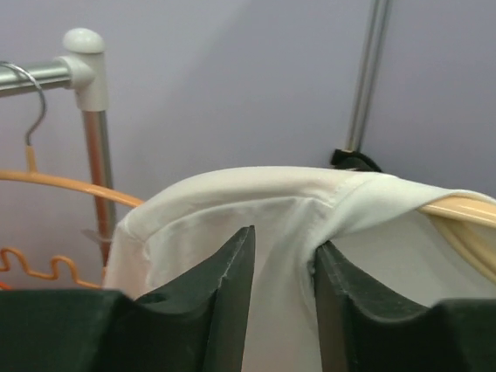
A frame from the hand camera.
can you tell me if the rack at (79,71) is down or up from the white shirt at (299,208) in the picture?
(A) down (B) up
B
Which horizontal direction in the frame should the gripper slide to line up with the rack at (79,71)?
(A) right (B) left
B
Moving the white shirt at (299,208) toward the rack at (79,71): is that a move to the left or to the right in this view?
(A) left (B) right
A
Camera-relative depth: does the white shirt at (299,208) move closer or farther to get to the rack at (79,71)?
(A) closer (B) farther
B
